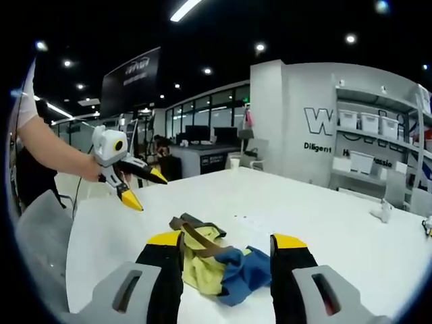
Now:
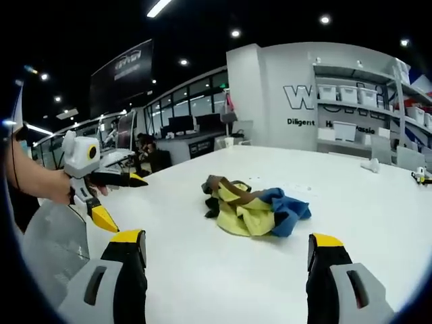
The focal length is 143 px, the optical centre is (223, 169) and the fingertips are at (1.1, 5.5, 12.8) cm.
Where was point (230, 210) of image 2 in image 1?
[190, 256]
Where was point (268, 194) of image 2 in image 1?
[224, 256]
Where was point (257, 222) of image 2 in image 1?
[209, 279]
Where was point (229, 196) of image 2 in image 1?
[192, 242]
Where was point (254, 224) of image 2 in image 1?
[205, 280]
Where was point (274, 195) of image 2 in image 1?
[231, 260]
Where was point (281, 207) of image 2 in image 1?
[235, 276]
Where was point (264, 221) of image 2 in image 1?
[216, 281]
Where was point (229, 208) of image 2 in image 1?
[190, 253]
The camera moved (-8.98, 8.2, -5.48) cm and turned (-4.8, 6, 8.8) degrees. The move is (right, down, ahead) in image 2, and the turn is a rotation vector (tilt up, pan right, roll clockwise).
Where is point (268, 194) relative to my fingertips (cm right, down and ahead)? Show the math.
Match in image 1: (224, 256)
Lens distortion: too large to triangulate
Estimated depth ≈ 28.6 cm
Right of the camera ≈ 9.3 cm
Down from the camera ≈ 5.2 cm
Offset = (right, down, depth) - fingertips = (9.3, 5.2, 28.6) - (1.1, 5.5, 12.8) = (8.2, -0.3, 15.8) cm
Between the fingers? no
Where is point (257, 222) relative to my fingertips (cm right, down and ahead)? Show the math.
Match in image 1: (209, 279)
Lens distortion: significant, but it mostly cancels in the depth
With the camera's turn undone = (209, 279) rotated by (4.8, -6, -8.8) degrees = (210, 264)
Shift in x = 210 - 257 = -47 px
Pixels from centre = 210 - 223 = -13 px
Depth = (focal length * move right - pixels from centre * move ahead) / shift = (143 * (-8.98) - (-13) * (-5.48)) / (-47) = (-1284.14 - 71.24) / (-47) = -1355.38 / (-47) = 28.8 cm
Right of the camera ≈ 7.2 cm
Down from the camera ≈ 11.5 cm
Offset = (right, down, depth) - fingertips = (7.2, 11.5, 28.8) - (1.1, 5.5, 12.8) = (6.1, 6.0, 16.0) cm
Between the fingers? no
